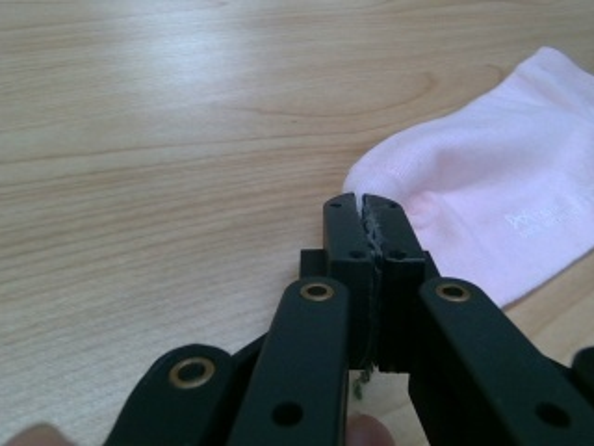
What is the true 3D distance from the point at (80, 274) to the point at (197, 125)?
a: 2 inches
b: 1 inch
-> a
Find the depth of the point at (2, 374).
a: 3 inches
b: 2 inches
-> a
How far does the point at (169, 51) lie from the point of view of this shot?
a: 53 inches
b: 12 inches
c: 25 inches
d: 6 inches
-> d
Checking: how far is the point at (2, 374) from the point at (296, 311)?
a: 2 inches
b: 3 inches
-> b
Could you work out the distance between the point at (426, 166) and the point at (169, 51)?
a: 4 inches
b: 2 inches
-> a
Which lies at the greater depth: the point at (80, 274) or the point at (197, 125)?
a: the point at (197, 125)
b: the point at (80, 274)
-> a
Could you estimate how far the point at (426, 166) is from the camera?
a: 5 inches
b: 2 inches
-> a
